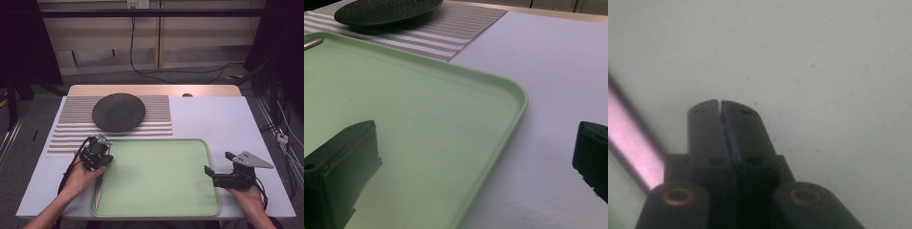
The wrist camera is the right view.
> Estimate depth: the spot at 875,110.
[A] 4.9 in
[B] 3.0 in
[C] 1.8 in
[A] 4.9 in
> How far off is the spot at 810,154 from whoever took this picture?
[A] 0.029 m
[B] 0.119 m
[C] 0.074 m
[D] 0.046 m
[B] 0.119 m
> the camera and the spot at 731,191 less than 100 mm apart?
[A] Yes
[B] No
[A] Yes
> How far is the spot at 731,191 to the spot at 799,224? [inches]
0.6 in.
